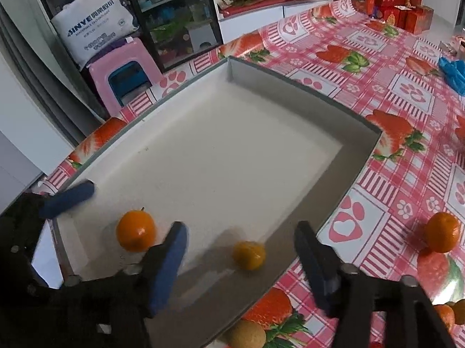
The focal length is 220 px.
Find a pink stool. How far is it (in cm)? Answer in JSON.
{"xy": [127, 76], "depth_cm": 88.7}
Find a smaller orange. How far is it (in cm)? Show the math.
Pixel: (249, 254)
Endpoints: (232, 256), (266, 256)
Apparent span = 266 − 232 = 34 px
Actual span ≈ 2.5 cm
Depth = focal length × actual span ÷ apparent span = 220 × 2.5 ÷ 34 = 16.2 cm
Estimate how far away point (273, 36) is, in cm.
32.6
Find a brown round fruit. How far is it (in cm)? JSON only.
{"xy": [246, 336], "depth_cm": 11.6}
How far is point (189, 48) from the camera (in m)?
1.306
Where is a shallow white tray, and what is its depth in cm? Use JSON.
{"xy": [224, 141], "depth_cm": 23.1}
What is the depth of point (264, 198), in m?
0.190
